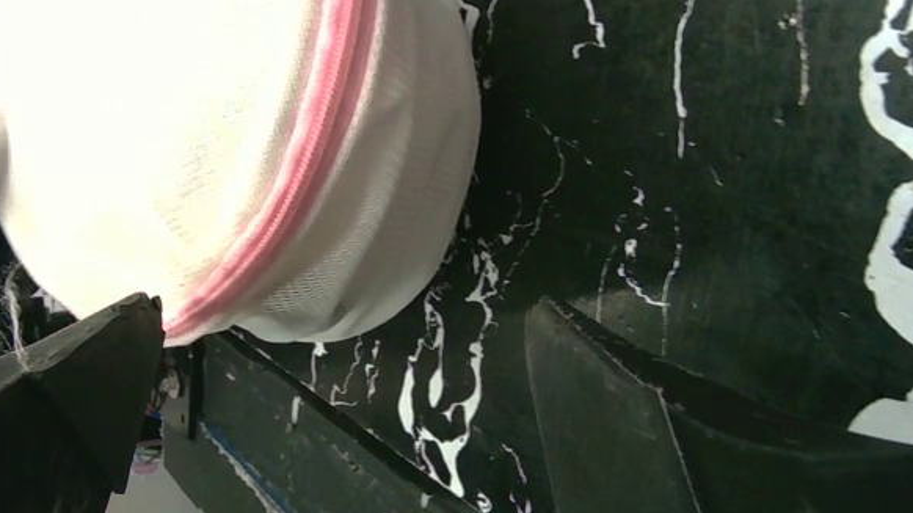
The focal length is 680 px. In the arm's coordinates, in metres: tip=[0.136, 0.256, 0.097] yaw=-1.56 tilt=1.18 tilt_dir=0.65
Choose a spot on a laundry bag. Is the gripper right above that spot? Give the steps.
Laundry bag: at (223, 68)
Going straight down, the gripper lands at: (579, 284)
Offset right in the image ≈ -0.018 m
Offset up in the image ≈ 0.053 m
Image right, in the arm's axes = (cos(yaw), sin(yaw)) = (cos(-1.56), sin(-1.56)) = (0.011, -1.000)
Image up, in the arm's axes = (-sin(yaw), cos(yaw)) = (1.000, 0.011)
Move = offset right × image right + offset up × image up = -0.018 × (0.011, -1.000) + 0.053 × (1.000, 0.011) = (0.053, 0.019) m
Goal = tip + move = (0.136, 0.256) + (0.053, 0.019) = (0.189, 0.275) m
Length of the move = √(0.053² + 0.019²) = 0.056 m
Lined up (within 0.02 m)? 0.056 ≥ 0.02, so no
